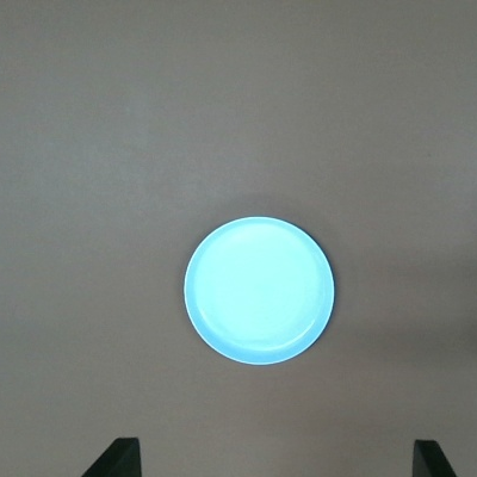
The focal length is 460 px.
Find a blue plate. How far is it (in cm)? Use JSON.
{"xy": [258, 277], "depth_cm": 58.7}
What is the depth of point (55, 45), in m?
0.545
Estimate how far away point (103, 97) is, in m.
0.554
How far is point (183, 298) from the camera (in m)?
0.595
